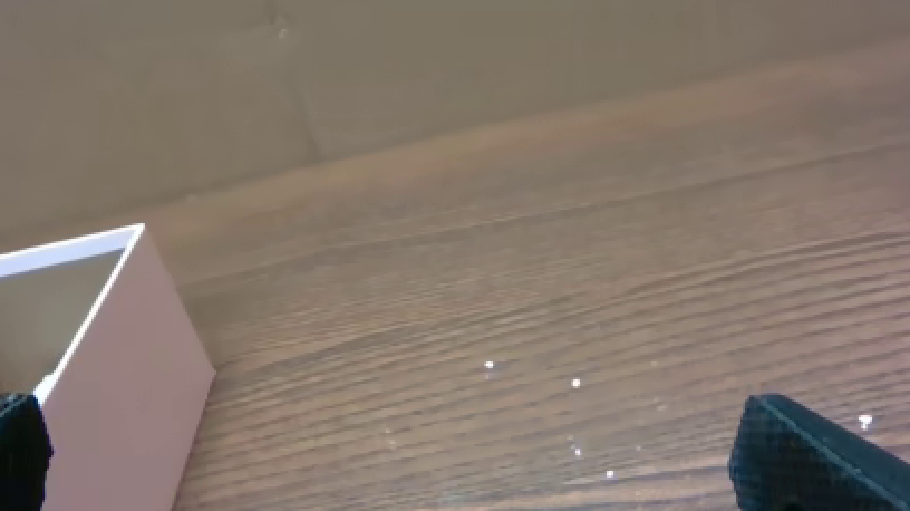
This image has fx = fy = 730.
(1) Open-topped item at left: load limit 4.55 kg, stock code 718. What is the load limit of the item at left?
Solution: 4.55 kg
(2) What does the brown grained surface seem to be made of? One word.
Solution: Wood
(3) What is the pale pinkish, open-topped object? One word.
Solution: Box
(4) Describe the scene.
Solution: A brown surface with visible wood grain fills most of the view, with a few small white specks scattered on it. A pale pinkish, open-topped box stands at the left, and dark gripper fingers show at the lower edges. A plain grey-brown surface is behind.
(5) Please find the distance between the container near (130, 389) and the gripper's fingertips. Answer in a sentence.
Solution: The container near (130, 389) is 10.4 in away.
